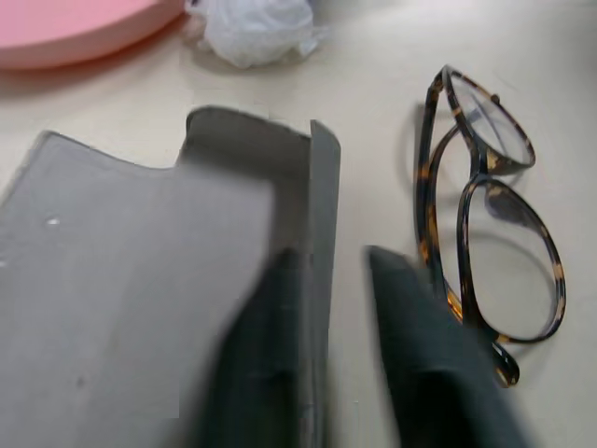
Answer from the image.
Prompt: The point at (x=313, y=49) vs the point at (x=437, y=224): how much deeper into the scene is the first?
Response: Looks like 0.061 m.

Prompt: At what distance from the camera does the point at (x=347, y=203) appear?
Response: Somewhere near 0.142 m.

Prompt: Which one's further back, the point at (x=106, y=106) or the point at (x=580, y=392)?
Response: The point at (x=106, y=106) is further away.

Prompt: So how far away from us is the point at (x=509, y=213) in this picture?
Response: Close to 0.134 m.

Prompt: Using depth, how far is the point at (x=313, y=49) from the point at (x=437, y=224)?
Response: About 0.120 m, straight-line.

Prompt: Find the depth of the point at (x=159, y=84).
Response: About 0.195 m from the camera.

